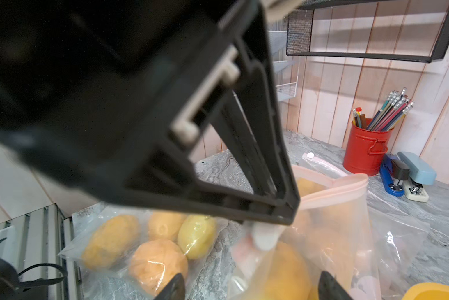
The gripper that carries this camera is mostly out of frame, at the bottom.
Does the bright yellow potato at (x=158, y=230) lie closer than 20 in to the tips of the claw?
yes
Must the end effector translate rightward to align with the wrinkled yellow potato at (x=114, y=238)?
no
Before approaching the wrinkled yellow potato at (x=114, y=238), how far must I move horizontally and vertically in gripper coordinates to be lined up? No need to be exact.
8 in to the left / 5 in down
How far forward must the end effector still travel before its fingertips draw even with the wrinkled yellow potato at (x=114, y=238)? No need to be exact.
approx. 6 in
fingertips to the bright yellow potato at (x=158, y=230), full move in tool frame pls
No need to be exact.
6 in to the left / 5 in down / 7 in forward
